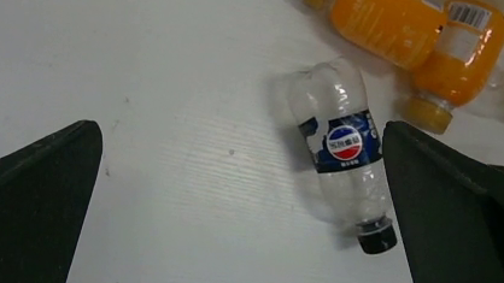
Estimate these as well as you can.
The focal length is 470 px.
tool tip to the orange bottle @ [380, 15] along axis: 0.201 metres
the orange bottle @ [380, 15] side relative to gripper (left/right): right
